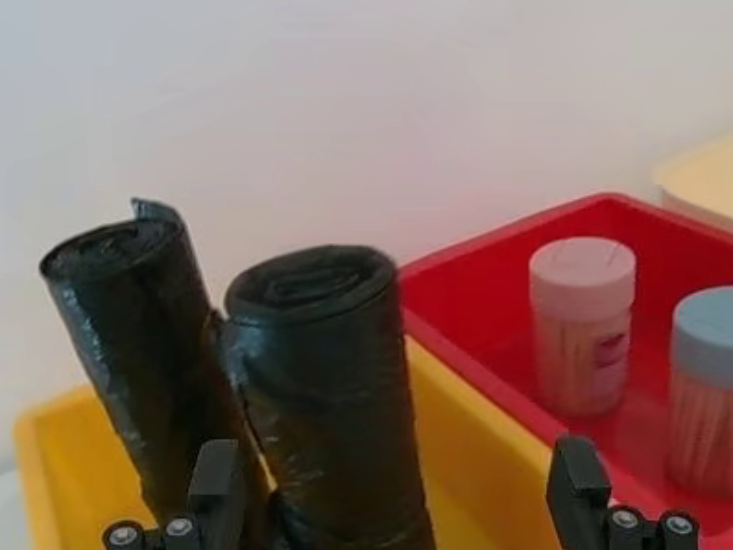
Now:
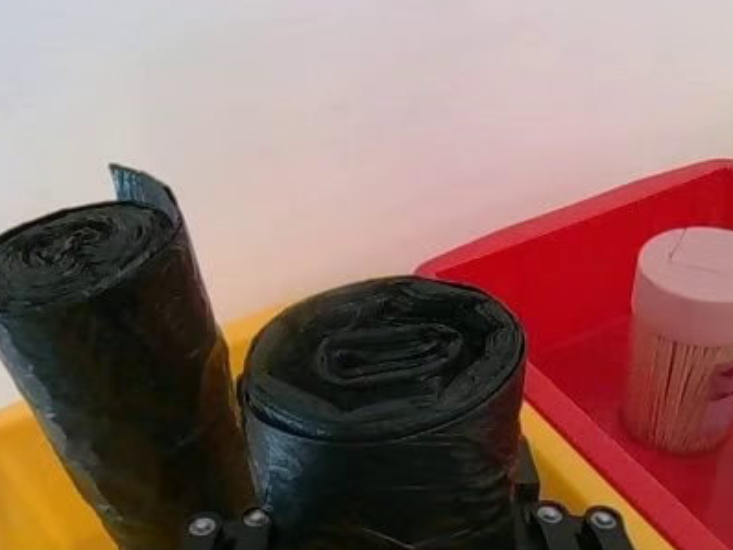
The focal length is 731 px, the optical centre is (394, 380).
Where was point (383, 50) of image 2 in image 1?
[330, 123]
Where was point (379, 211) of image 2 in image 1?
hidden
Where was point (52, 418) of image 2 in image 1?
[100, 359]
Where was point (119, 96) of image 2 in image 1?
[124, 167]
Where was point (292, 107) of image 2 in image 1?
[261, 170]
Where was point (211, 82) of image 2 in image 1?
[196, 153]
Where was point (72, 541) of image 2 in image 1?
[97, 516]
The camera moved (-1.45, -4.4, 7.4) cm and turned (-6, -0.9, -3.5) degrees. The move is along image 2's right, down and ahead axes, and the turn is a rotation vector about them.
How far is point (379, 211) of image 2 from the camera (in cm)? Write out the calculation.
In image 1: hidden, so can't triangulate
Estimated depth ≈ 37.8 cm
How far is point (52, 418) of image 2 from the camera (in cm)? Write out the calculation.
In image 1: (100, 359)
Lens distortion: small
With the camera's turn undone = (100, 359) rotated by (6, 0.9, 3.5) degrees = (115, 265)
Disparity in y = 265 - 418 = -153 px
Pixels from centre = 265 - 380 = -115 px
Depth = (focal length * move down - pixels from centre * move ahead) / disparity = (731 * (-4.4) - (-115) * 7.4) / (-153) = (-3216.4 - (-851)) / (-153) = -2365.4 / (-153) = 15.5 cm
